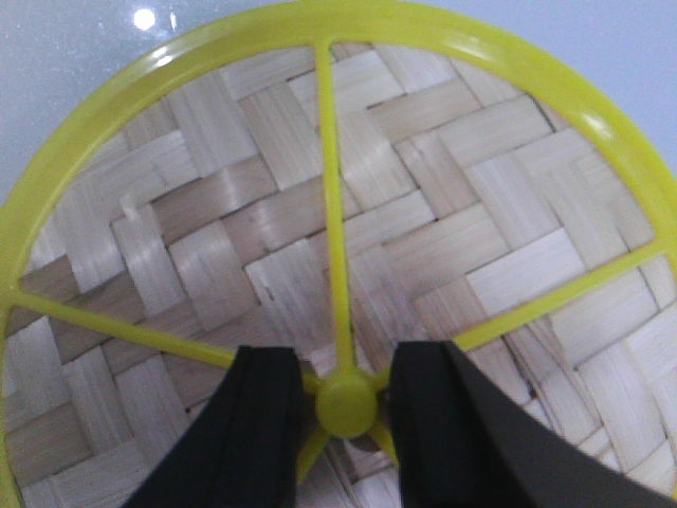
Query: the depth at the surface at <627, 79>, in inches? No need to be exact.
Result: 7 in
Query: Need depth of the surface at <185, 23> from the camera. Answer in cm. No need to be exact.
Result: 17 cm
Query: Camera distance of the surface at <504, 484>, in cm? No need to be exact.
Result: 7 cm
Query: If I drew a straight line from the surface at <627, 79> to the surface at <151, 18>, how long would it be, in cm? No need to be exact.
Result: 16 cm
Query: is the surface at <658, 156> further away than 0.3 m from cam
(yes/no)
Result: no
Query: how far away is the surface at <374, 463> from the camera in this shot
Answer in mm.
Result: 127 mm
